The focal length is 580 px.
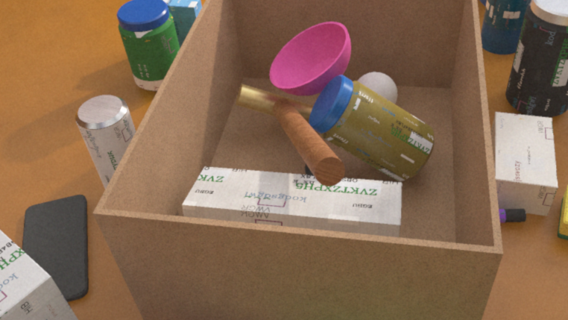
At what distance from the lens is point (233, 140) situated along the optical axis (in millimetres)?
737

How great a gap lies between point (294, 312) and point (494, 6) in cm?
53.1

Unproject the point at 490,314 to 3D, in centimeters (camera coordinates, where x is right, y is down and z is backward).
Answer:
(19.5, 14.6, -54.3)

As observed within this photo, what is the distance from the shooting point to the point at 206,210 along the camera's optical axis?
554mm

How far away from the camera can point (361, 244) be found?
410 millimetres

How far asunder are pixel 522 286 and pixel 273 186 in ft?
0.859

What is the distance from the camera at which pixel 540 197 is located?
1.976 ft

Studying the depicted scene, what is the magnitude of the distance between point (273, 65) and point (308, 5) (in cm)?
9.6

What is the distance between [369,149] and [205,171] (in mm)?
175

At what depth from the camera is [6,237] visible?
0.442 metres

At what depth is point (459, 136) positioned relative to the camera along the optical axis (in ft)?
2.095

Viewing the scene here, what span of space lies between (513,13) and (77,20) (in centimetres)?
69.5

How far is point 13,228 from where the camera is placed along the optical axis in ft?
2.175

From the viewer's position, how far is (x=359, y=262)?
0.426 metres

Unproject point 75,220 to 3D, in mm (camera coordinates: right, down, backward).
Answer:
(-235, 68, -654)

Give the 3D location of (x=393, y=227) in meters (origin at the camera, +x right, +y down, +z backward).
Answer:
(0.099, 0.061, -0.523)

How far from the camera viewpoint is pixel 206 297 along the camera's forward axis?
1.647ft
